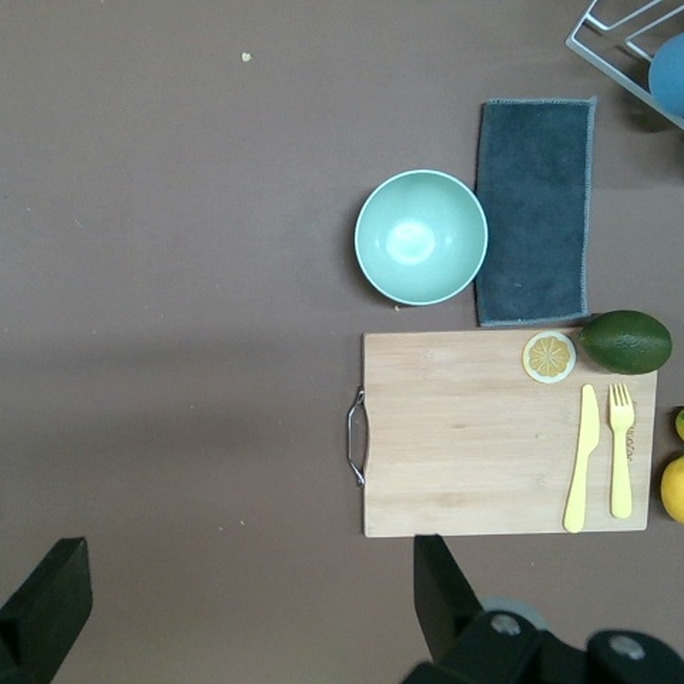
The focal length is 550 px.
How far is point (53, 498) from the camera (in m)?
0.639
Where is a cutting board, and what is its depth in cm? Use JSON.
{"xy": [472, 441], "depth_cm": 62.0}
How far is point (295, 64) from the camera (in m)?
0.577
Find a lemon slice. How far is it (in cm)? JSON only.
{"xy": [547, 356], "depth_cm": 60.5}
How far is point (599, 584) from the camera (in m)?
0.651
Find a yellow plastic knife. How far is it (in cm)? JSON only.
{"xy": [589, 433], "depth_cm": 61.8}
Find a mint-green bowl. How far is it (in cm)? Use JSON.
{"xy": [421, 224], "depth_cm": 58.5}
